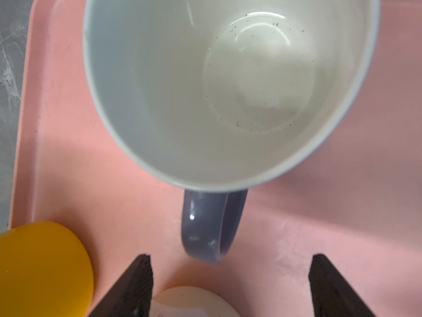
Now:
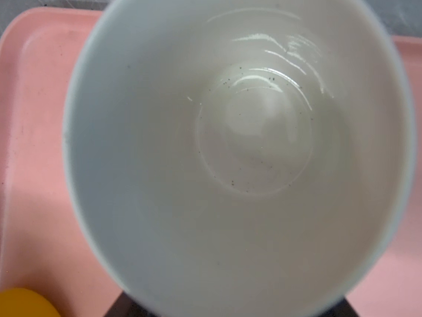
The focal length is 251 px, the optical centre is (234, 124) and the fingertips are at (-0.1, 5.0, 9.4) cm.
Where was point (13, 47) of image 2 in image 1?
[45, 8]
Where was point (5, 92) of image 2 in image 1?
[38, 49]
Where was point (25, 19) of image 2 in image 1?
out of view
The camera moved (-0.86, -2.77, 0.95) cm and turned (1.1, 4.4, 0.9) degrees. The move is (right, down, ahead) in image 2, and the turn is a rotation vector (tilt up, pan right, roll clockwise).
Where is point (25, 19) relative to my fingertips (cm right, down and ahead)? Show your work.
Same point in image 1: out of view, so can't triangulate
Depth ≈ 16.4 cm
Right of the camera ≈ -13.8 cm
Down from the camera ≈ -6.4 cm
From the fingertips = (right, down, depth) - fingertips = (-13.8, -6.4, 16.4) - (-0.1, 5.0, 9.4) = (-13.7, -11.4, 7.0) cm
Is that point where the fingertips would close? no
